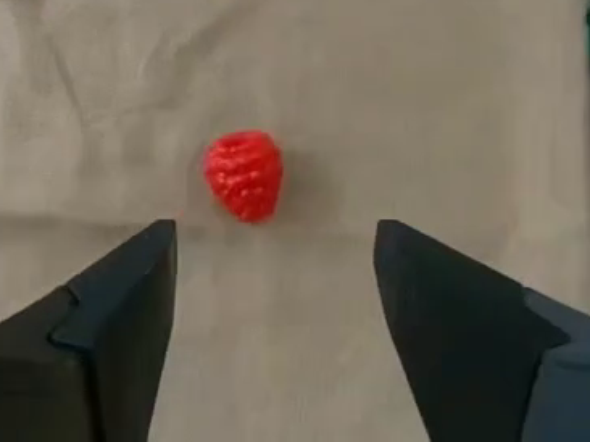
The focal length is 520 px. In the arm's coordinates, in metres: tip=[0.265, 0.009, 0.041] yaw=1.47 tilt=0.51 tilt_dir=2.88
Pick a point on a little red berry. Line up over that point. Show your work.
Little red berry: at (247, 176)
Spot straight below the gripper: (257, 244)
Gap right in the image ≈ -0.005 m
Gap up in the image ≈ 0.020 m
Image right, in the arm's axes = (cos(yaw), sin(yaw)) = (cos(1.47), sin(1.47)) = (0.101, 0.995)
Image up, in the arm's axes = (-sin(yaw), cos(yaw)) = (-0.995, 0.101)
Move = gap right × image right + gap up × image up = -0.005 × (0.101, 0.995) + 0.020 × (-0.995, 0.101) = (-0.020, -0.003) m
Target = tip + move = (0.265, 0.009) + (-0.020, -0.003) = (0.245, 0.006) m
Distance to move = √((-0.020)² + (-0.003)²) = 0.02022 m
Lined up before the move (within 0.02 m)? 0.02022 ≥ 0.02, so no
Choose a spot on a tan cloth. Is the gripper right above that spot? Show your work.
Tan cloth: at (397, 54)
Spot straight below the gripper: (257, 244)
Gap right in the image ≈ 0.047 m
Gap up in the image ≈ 0.063 m
Image right, in the arm's axes = (cos(yaw), sin(yaw)) = (cos(1.47), sin(1.47)) = (0.101, 0.995)
Image up, in the arm's axes = (-sin(yaw), cos(yaw)) = (-0.995, 0.101)
Move = gap right × image right + gap up × image up = 0.047 × (0.101, 0.995) + 0.063 × (-0.995, 0.101) = (-0.058, 0.053) m
Target = tip + move = (0.265, 0.009) + (-0.058, 0.053) = (0.207, 0.062) m
Distance to move = √((-0.058)² + 0.053²) = 0.079 m
Lined up (within 0.02 m)? 0.079 ≥ 0.02, so no
